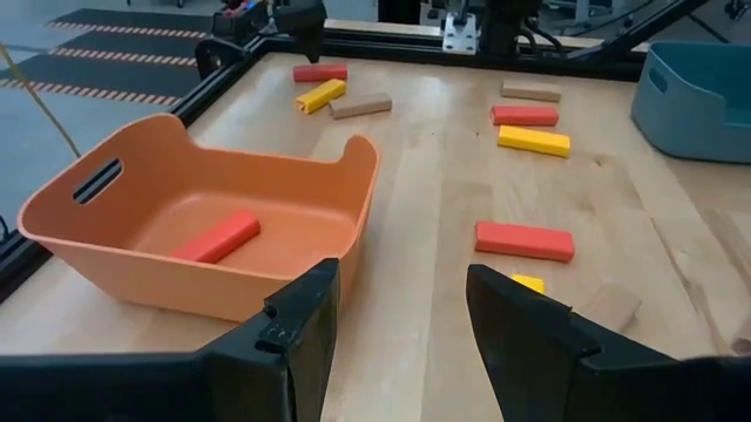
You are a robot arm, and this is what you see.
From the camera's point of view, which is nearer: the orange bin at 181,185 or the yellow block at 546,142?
Closer: the orange bin

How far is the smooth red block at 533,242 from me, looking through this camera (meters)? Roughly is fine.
Roughly 0.30 m.

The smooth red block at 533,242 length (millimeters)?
I'd say 76 mm.

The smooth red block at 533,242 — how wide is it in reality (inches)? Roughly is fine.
1 in

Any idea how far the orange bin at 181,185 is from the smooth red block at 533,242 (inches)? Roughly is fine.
I get 12 in.

